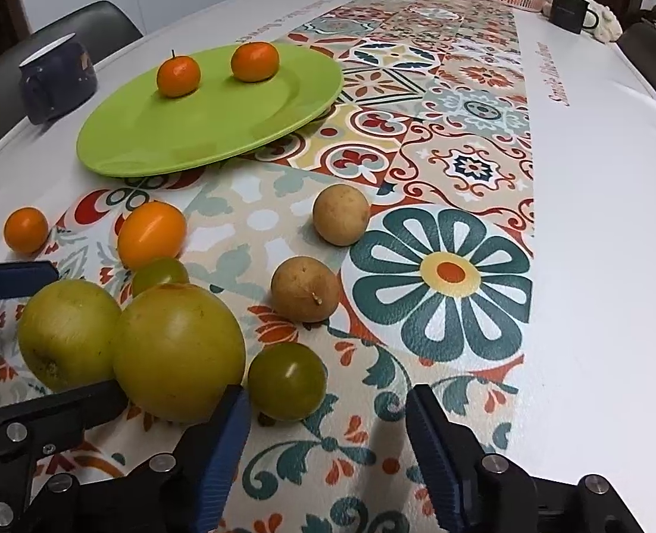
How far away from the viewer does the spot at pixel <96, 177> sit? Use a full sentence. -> The camera is separated from the spot at pixel <96, 177> by 9.1 inches.
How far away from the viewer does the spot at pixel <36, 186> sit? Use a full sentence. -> The camera is separated from the spot at pixel <36, 186> by 9.3 inches.
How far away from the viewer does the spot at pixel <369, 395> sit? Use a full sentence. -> The camera is separated from the spot at pixel <369, 395> by 5.3 inches.
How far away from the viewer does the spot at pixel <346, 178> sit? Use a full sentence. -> The camera is separated from the spot at pixel <346, 178> by 8.3 inches.
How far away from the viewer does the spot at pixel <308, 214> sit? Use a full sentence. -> The camera is separated from the spot at pixel <308, 214> by 7.6 inches.
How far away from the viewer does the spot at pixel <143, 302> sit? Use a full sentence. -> The camera is separated from the spot at pixel <143, 302> by 4.3 inches.
